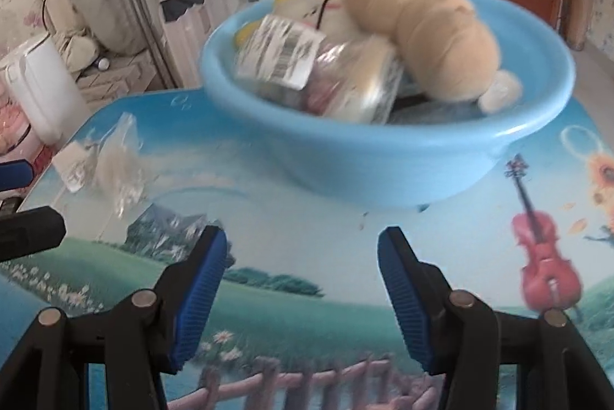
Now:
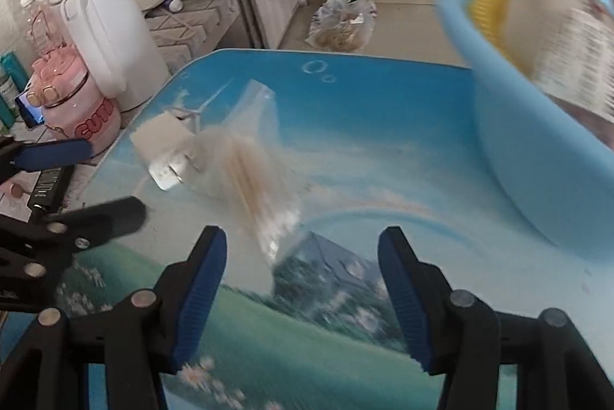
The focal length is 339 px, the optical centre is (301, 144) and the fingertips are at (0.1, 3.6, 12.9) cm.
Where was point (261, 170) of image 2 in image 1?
[119, 167]
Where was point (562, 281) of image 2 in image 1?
[333, 222]
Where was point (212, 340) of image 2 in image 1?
[90, 274]
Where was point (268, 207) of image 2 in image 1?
[118, 186]
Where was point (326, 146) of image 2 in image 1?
[174, 150]
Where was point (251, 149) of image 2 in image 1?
[116, 155]
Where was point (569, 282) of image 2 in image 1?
[340, 222]
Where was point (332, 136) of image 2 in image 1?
[178, 144]
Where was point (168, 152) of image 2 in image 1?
[72, 165]
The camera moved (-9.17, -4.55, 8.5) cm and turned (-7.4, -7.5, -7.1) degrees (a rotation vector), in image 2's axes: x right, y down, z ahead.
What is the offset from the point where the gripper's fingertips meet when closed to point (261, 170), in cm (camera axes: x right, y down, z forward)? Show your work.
In image 1: (119, 167)
Lens distortion: too large to triangulate
Depth ≈ 17.3 cm
Right of the camera = (x − centre x) × depth ÷ focal length = (261 − 301) × 17.3 ÷ 339 = -2.0 cm
Down from the camera = (y − centre y) × depth ÷ focal length = (170 − 144) × 17.3 ÷ 339 = 1.3 cm
Offset = (right, down, depth) − fingertips = (-2.0, 1.3, 17.3) − (0.1, 3.6, 12.9) = (-2.1, -2.3, 4.4) cm
Between the fingers? no
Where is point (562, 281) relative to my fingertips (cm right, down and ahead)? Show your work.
In image 1: (333, 222)
Lens distortion: too large to triangulate
Depth ≈ 12.7 cm
Right of the camera ≈ 13.6 cm
Down from the camera ≈ 7.2 cm
Offset = (right, down, depth) − fingertips = (13.6, 7.2, 12.7) − (0.1, 3.6, 12.9) = (13.5, 3.6, -0.2) cm
Between the fingers? no
